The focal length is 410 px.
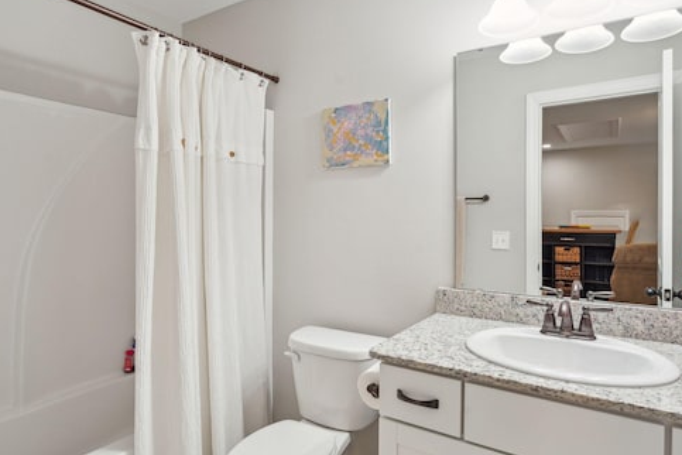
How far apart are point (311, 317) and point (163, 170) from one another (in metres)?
0.97

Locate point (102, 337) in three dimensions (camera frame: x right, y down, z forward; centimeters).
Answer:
(-122, 56, 218)

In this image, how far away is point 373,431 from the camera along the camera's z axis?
189 cm

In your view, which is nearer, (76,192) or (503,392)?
(503,392)

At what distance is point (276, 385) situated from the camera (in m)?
2.21

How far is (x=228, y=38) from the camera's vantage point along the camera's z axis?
2363 mm

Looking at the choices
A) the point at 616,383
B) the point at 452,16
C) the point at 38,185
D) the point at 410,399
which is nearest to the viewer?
the point at 616,383

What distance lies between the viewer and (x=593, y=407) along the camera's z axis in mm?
912

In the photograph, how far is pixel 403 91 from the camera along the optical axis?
1.76m

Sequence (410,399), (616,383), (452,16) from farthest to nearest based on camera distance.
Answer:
(452,16) > (410,399) > (616,383)

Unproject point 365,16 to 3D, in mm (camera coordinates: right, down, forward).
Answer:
(111, -966, 1853)

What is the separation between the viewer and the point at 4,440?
179 centimetres

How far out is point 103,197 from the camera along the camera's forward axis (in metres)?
2.18

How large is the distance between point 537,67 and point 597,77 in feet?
0.67

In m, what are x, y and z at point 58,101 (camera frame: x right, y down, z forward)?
(-1.40, -0.63, 2.09)

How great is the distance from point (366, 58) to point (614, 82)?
100 centimetres

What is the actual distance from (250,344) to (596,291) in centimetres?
149

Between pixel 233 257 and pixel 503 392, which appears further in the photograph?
pixel 233 257

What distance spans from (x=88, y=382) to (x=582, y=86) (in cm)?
253

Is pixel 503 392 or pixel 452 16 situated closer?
pixel 503 392

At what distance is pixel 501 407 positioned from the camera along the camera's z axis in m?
1.02

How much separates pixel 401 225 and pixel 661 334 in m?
0.97

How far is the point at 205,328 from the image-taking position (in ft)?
5.83
